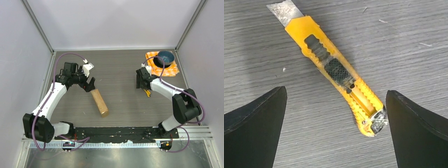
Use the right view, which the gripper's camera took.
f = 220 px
Euclidean distance, fingertips → the yellow plastic box cutter at (x=330, y=70) (mm)?
~38 millimeters.
